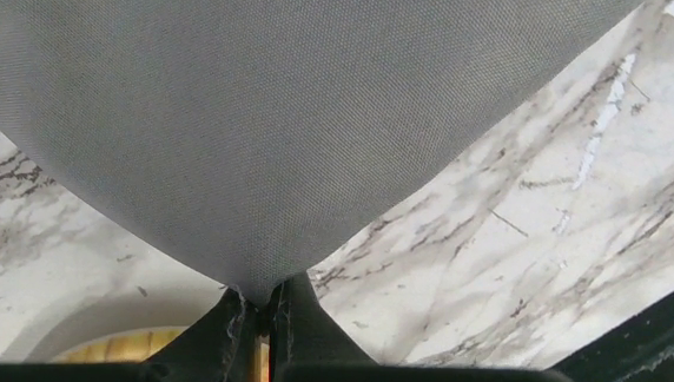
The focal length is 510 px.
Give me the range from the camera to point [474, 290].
25.2 cm.
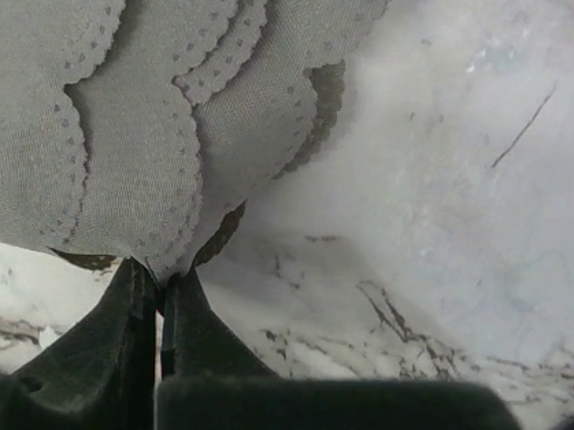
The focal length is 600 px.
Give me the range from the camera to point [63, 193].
12.4 cm.
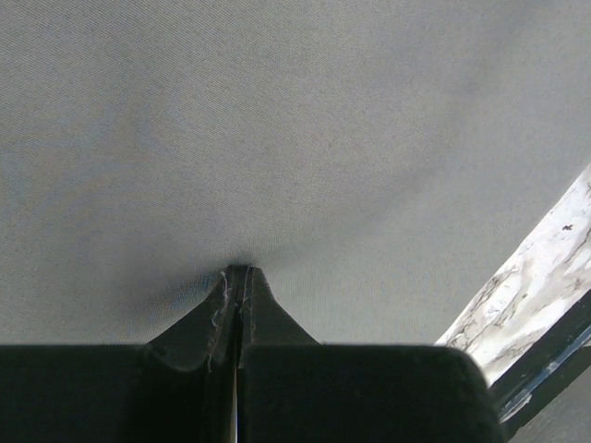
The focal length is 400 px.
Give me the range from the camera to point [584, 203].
25.5 cm.
